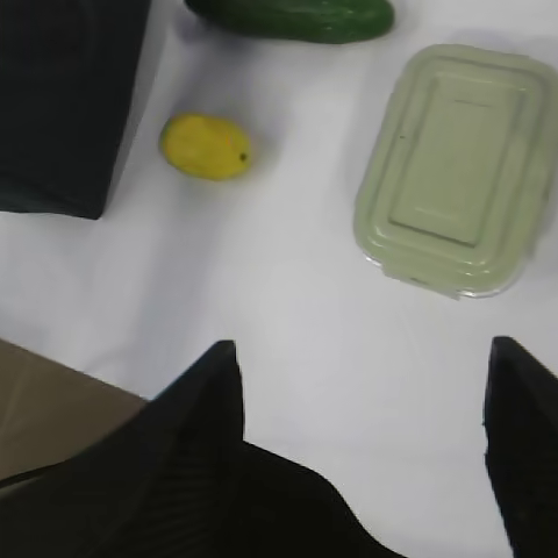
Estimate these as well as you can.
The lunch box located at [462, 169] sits 23.6 centimetres from the gripper's fingertips.
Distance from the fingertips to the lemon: 31.4 centimetres.
